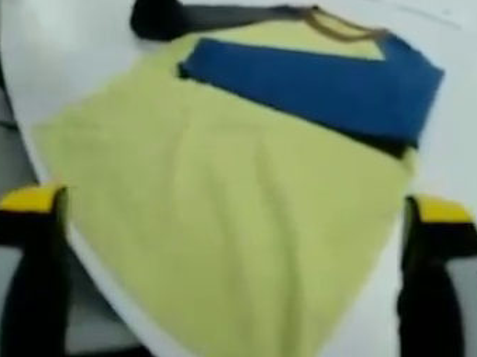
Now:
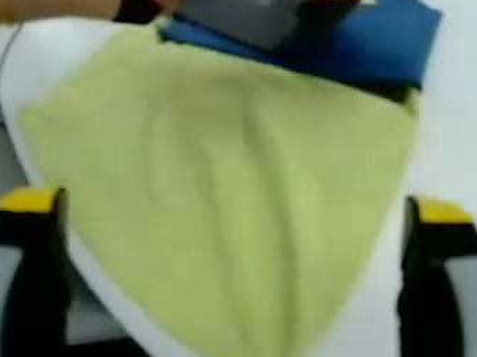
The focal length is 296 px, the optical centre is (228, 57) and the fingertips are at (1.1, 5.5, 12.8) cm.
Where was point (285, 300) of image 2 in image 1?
[289, 317]
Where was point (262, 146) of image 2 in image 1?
[269, 185]
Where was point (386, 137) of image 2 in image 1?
[383, 190]
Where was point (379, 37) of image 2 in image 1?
[382, 92]
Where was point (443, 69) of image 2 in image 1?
[438, 127]
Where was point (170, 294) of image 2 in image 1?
[181, 307]
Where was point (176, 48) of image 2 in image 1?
[194, 85]
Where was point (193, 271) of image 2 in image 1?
[203, 289]
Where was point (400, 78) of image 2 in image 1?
[398, 136]
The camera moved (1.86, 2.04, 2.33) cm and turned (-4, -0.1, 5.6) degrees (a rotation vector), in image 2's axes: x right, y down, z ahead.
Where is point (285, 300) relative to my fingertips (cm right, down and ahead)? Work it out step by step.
In image 1: (289, 317)
Lens distortion: too large to triangulate
Depth by eye ≈ 12.1 cm
Right of the camera ≈ 3.2 cm
Down from the camera ≈ 13.5 cm
Offset = (right, down, depth) − fingertips = (3.2, 13.5, 12.1) − (1.1, 5.5, 12.8) = (2.1, 8.0, -0.7) cm
Would the fingertips close on that exact spot? no
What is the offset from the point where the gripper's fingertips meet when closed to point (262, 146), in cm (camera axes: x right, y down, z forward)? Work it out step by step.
In image 1: (269, 185)
Lens distortion: too large to triangulate
Depth by eye ≈ 20.8 cm
Right of the camera ≈ 2.5 cm
Down from the camera ≈ 6.5 cm
Offset = (right, down, depth) − fingertips = (2.5, 6.5, 20.8) − (1.1, 5.5, 12.8) = (1.4, 1.0, 8.0) cm
Would the fingertips close on that exact spot? no
